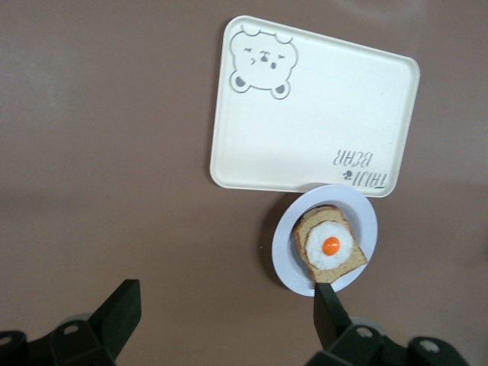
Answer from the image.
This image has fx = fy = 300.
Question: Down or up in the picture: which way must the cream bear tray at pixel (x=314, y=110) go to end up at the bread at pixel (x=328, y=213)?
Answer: down

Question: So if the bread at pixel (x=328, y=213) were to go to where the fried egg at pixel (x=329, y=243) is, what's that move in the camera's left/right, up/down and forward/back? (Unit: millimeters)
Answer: right by 2 mm, then down by 55 mm, then back by 5 mm

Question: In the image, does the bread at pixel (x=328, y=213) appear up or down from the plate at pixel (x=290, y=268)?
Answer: up

